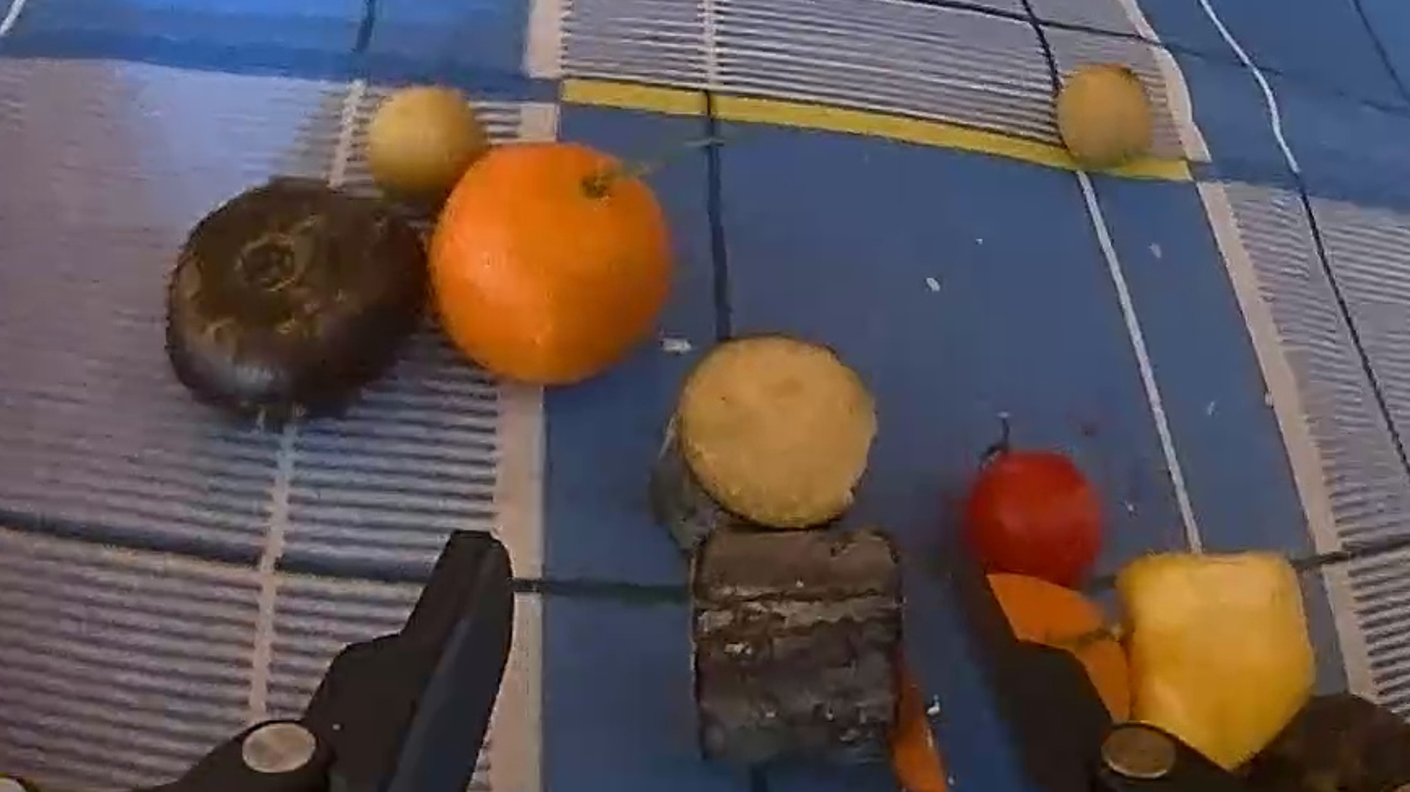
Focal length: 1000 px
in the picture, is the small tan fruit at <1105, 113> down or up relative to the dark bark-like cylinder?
up
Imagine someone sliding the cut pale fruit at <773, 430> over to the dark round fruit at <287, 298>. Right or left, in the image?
left
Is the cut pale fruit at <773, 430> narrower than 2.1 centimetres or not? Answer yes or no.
no
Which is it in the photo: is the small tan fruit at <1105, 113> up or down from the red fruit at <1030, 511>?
up
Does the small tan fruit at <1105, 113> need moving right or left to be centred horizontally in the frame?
left
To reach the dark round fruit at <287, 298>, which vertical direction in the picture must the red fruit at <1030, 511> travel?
up
